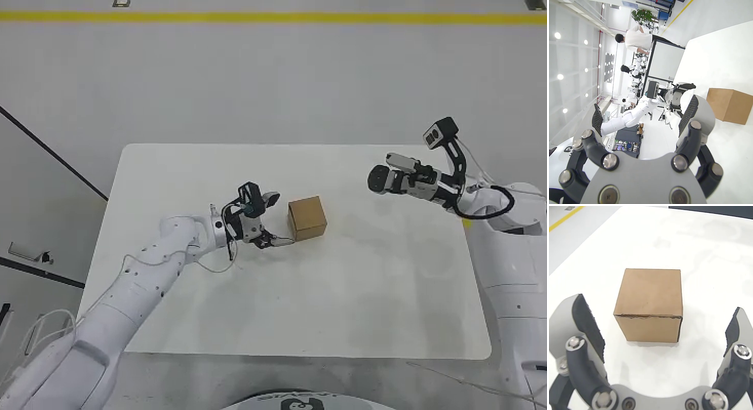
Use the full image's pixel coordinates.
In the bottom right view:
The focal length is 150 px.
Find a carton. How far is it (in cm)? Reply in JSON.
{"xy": [649, 304], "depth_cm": 18.1}
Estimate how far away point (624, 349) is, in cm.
23.5
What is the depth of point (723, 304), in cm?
27.9
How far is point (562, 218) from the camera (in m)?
1.895
